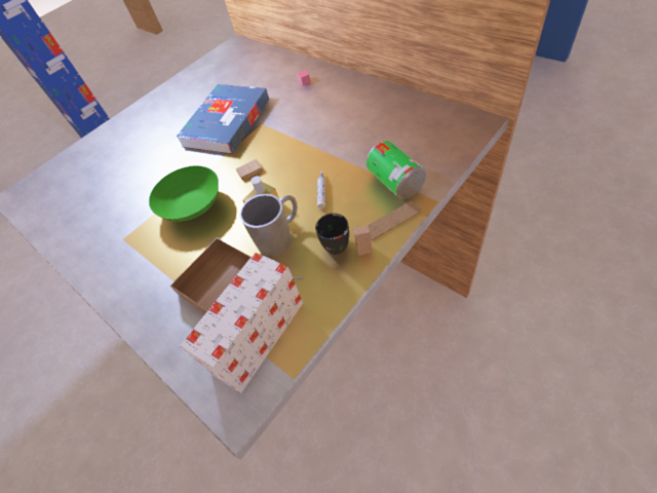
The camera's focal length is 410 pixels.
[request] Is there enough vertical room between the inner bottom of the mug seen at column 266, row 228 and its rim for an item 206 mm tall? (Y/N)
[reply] N
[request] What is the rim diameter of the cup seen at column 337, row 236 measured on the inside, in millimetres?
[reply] 57 mm
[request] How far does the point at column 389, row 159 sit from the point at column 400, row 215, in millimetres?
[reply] 111 mm
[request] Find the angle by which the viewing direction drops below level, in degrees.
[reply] 53 degrees
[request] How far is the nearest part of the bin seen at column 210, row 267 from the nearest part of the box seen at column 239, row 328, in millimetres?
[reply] 44 mm
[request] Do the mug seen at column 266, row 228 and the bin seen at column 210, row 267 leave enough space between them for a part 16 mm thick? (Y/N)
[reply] Y
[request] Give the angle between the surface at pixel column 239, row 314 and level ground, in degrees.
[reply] 0 degrees
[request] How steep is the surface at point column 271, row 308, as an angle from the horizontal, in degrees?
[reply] 90 degrees
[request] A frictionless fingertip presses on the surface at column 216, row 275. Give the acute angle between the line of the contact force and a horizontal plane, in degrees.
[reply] 90 degrees
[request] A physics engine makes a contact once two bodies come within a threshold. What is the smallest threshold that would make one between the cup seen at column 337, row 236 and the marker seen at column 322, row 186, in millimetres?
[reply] 71 mm
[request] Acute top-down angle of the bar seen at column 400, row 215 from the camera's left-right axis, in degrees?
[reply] 31 degrees
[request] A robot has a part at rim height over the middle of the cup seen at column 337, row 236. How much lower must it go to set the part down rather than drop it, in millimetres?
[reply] 57 mm
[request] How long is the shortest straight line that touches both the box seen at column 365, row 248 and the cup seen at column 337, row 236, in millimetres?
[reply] 11 mm
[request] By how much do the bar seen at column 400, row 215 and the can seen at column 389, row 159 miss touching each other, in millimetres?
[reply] 8 mm
